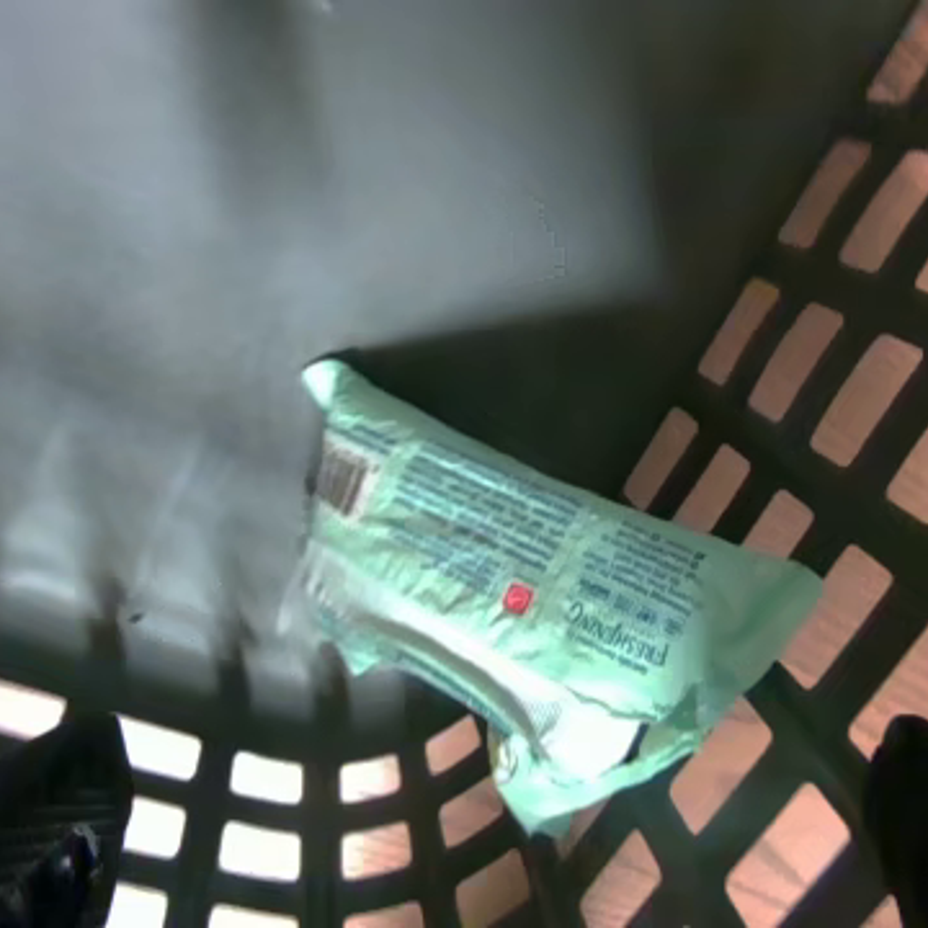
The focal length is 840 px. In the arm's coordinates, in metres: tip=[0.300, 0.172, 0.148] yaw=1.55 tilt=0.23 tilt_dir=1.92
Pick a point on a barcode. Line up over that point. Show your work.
Barcode: at (346, 467)
Where the gripper would land: (391, 460)
Offset right in the picture: about -0.010 m
Offset up in the picture: about -0.004 m
Picture right, in the arm's axes = (cos(yaw), sin(yaw)) = (cos(1.55), sin(1.55)) = (0.021, 1.000)
Picture up, in the arm's axes = (-sin(yaw), cos(yaw)) = (-1.000, 0.021)
Move = offset right * picture right + offset up * picture up = -0.010 * (0.021, 1.000) + (-0.004) * (-1.000, 0.021) = (0.004, -0.010) m
Target = tip + move = (0.300, 0.172) + (0.004, -0.010) = (0.304, 0.162) m
Distance to move = sqrt(0.004^2 + (-0.010)^2) = 0.011 m
Lined up already (within 0.02 m)? 0.011 < 0.02, so yes
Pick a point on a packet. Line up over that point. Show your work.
Packet: at (581, 617)
Where the gripper would land: (391, 460)
Offset right in the picture: about 0.034 m
Offset up in the picture: about -0.024 m
Picture right, in the arm's axes = (cos(yaw), sin(yaw)) = (cos(1.55), sin(1.55)) = (0.021, 1.000)
Picture up, in the arm's axes = (-sin(yaw), cos(yaw)) = (-1.000, 0.021)
Move = offset right * picture right + offset up * picture up = 0.034 * (0.021, 1.000) + (-0.024) * (-1.000, 0.021) = (0.025, 0.033) m
Target = tip + move = (0.300, 0.172) + (0.025, 0.033) = (0.325, 0.205) m
Distance to move = sqrt(0.025^2 + 0.033^2) = 0.041 m
Lined up already (within 0.02 m)? 0.041 >= 0.02, so no
